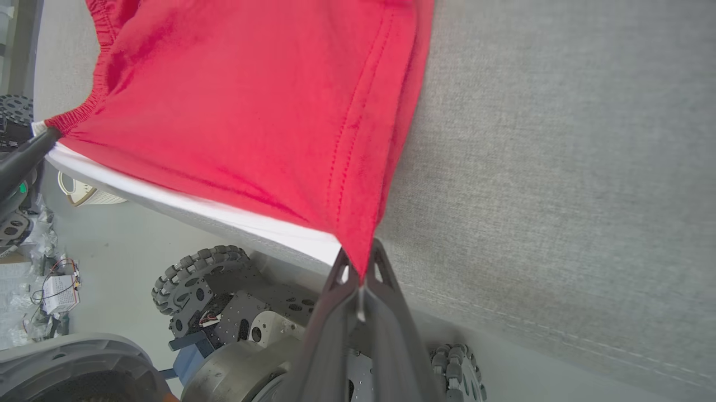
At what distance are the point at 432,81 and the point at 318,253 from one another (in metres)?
0.103

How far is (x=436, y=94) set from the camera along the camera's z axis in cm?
13.9

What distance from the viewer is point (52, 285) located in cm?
105.2

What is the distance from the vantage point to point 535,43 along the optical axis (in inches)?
4.68

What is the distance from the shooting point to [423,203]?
150 millimetres

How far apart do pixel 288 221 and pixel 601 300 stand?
0.487 feet

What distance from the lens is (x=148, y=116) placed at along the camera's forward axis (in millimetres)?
198

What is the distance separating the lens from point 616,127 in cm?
10.9

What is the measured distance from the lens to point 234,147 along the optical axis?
0.162 m

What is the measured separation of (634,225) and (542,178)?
0.132 ft

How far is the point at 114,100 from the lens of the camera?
0.726 feet

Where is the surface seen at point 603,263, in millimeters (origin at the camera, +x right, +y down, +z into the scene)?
(107, 18, 117)

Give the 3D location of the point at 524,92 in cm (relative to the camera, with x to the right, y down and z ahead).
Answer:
(7.5, -5.9, 12.3)

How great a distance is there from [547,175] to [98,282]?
1.443 m

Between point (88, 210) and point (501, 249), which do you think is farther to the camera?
point (88, 210)

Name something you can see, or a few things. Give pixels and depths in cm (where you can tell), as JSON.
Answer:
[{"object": "white basket", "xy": [84, 192]}, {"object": "garment", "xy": [251, 111], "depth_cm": 16.3}]

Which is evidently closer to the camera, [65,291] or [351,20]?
[351,20]

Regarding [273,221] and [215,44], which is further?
[215,44]
